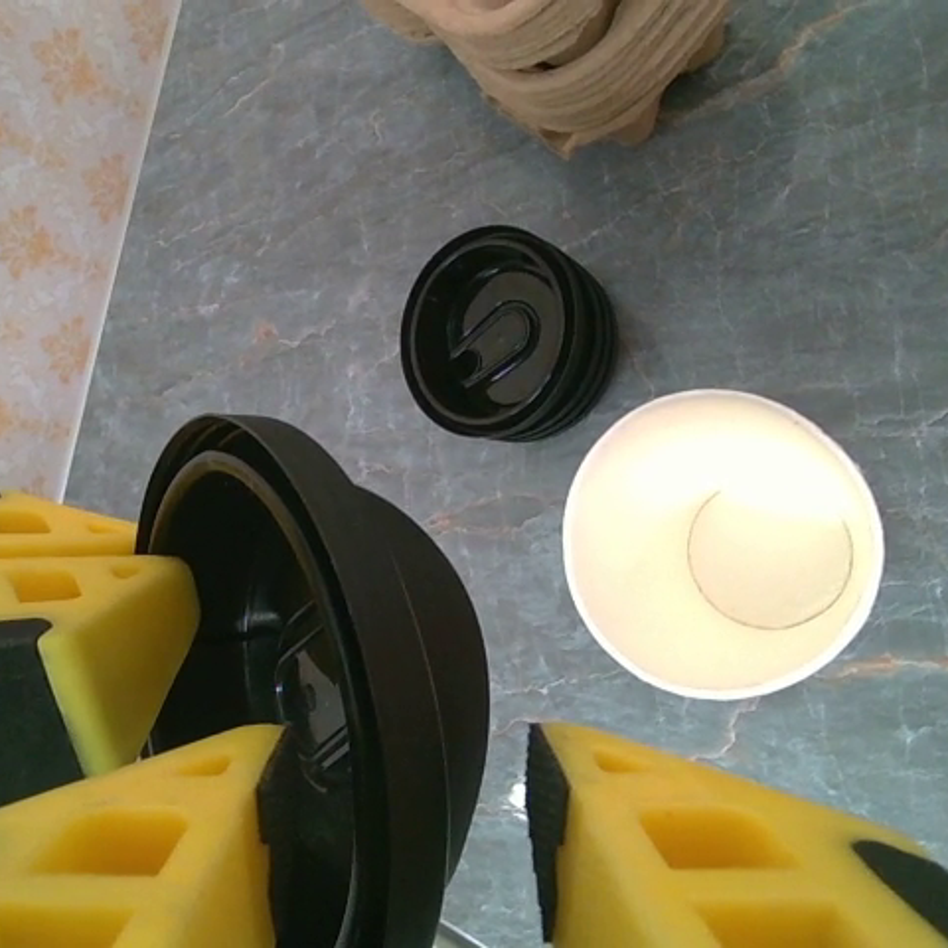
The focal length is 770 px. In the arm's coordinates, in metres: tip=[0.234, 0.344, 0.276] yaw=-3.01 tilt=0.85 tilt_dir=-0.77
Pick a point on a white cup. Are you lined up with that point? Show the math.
White cup: pixel (723, 542)
Spot straight below the gripper: (412, 757)
Error right in the image: about -0.022 m (measured in the arm's xy plane; from this camera angle, the point appears right of the landing spot)
Error up in the image: about 0.043 m
Image right, in the arm's axes = (cos(yaw), sin(yaw)) = (cos(-3.01), sin(-3.01)) = (-0.991, -0.131)
Image up, in the arm's axes = (-sin(yaw), cos(yaw)) = (0.131, -0.991)
Move = error right * image right + error up * image up = -0.022 * (-0.991, -0.131) + 0.043 * (0.131, -0.991) = (0.027, -0.040) m
Goal = tip + move = (0.234, 0.344) + (0.027, -0.040) = (0.261, 0.304) m
Length of the move = sqrt(0.027^2 + (-0.040)^2) = 0.048 m
Lined up (within 0.02 m)? 0.048 >= 0.02, so no
